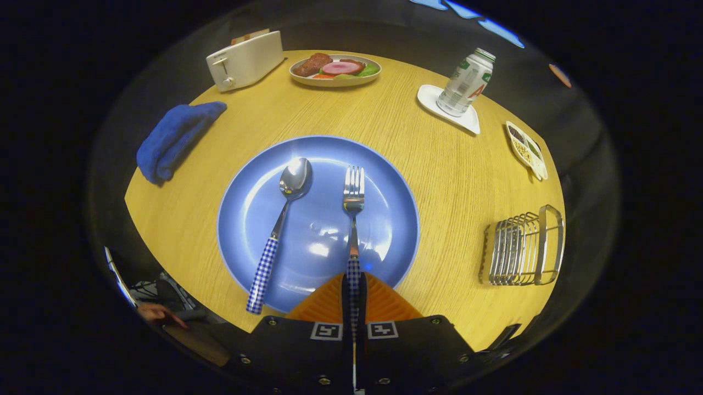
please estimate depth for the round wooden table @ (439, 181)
The camera is 22.4 cm from the round wooden table @ (439, 181).
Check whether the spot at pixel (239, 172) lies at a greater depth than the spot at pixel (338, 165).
No.
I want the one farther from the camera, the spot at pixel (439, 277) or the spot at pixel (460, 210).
The spot at pixel (460, 210) is farther.
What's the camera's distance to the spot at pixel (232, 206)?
Around 16.1 cm.
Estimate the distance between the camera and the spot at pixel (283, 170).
About 19.5 cm.
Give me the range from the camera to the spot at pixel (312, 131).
Roughly 23.3 cm from the viewpoint.
